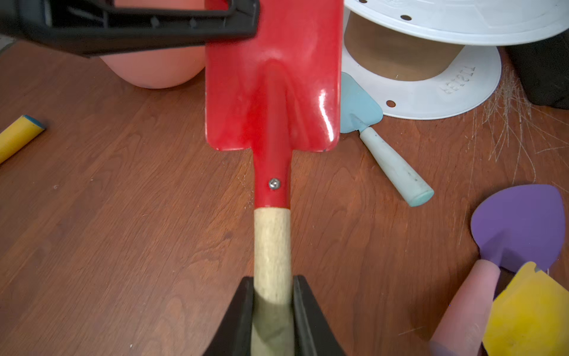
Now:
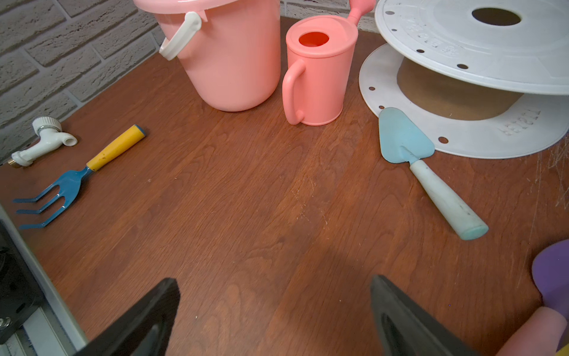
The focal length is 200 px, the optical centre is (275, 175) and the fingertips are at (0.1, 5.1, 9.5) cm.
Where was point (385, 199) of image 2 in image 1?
[337, 174]
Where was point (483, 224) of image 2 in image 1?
[429, 189]
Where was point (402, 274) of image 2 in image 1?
[357, 251]
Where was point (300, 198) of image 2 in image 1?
[247, 184]
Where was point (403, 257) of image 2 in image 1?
[357, 233]
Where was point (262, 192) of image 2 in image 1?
[203, 183]
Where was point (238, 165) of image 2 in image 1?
[172, 155]
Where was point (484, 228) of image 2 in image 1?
[430, 193]
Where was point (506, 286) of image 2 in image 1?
[449, 245]
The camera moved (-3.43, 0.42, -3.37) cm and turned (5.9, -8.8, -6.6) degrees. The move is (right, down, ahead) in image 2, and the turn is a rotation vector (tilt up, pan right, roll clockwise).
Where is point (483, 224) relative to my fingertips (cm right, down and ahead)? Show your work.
Same point in image 1: (429, 189)
Lens distortion: small, but non-square pixels can throw off triangulation
Depth ≈ 20.2 cm
Right of the camera ≈ 21.1 cm
Down from the camera ≈ 4.6 cm
From the fingertips = (right, down, depth) - fingertips = (21.1, 4.6, 20.2) - (0.1, 5.1, 9.5) = (21.0, -0.5, 10.7) cm
Between the fingers? no
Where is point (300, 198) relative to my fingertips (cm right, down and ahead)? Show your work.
Same point in image 1: (247, 184)
Lens distortion: small
Corrected for the turn = (247, 184) rotated by (-5.9, 8.8, 6.6) degrees = (276, 203)
Disparity in x = 276 - 300 = -24 px
Pixels from centre = 276 - 275 = 1 px
Depth = (focal length × move right - pixels from centre × move ahead) / disparity = (200 × (-3.43) - 1 × (-3.37)) / (-24) = (-686 - (-3.37)) / (-24) = -682.63 / (-24) = 28.4 cm
Right of the camera ≈ 3.5 cm
Down from the camera ≈ 3.0 cm
From the fingertips = (right, down, depth) - fingertips = (3.5, 3.0, 28.4) - (0.1, 5.1, 9.5) = (3.4, -2.1, 18.9) cm
Between the fingers? no
